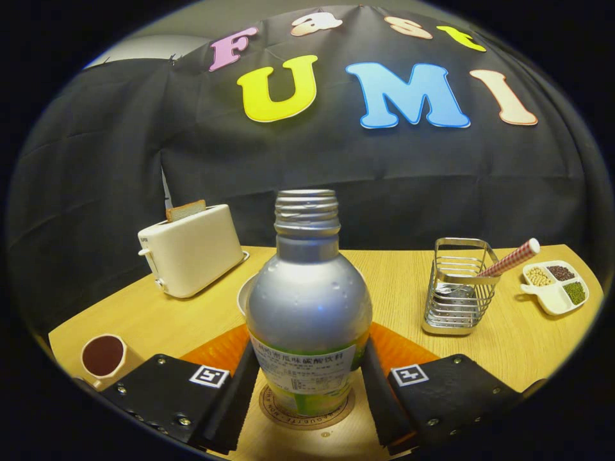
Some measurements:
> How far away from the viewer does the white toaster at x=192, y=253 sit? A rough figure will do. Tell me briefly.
Approximately 376 mm.
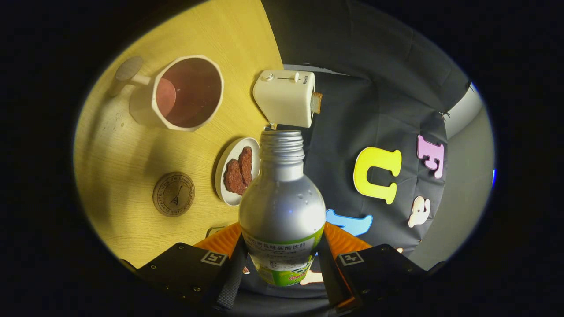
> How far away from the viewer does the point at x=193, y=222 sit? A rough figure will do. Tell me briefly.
Approximately 244 mm.
